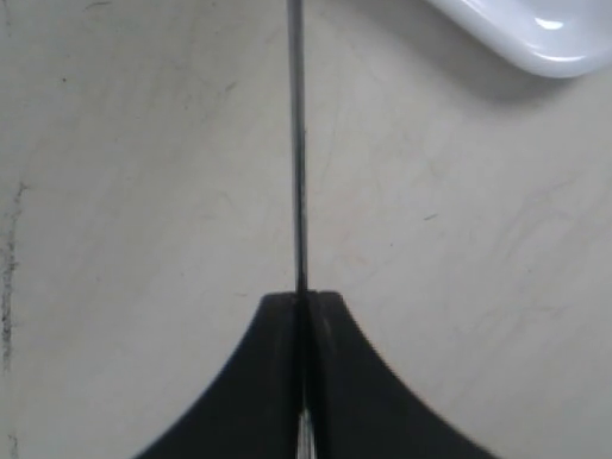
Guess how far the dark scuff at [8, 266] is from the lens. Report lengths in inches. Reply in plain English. The scene depth at the dark scuff at [8, 266] is 7.6 inches.
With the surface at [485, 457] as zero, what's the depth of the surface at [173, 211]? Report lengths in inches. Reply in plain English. The extra depth of the surface at [173, 211] over the surface at [485, 457] is 5.0 inches.
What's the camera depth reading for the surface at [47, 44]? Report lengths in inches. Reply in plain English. The distance from the camera to the surface at [47, 44] is 6.8 inches.
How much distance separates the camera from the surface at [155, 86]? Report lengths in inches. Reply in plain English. In this image, the depth of the surface at [155, 86] is roughly 7.1 inches.
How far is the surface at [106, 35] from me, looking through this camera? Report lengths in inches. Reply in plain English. Seen from the camera, the surface at [106, 35] lies at a depth of 6.8 inches.
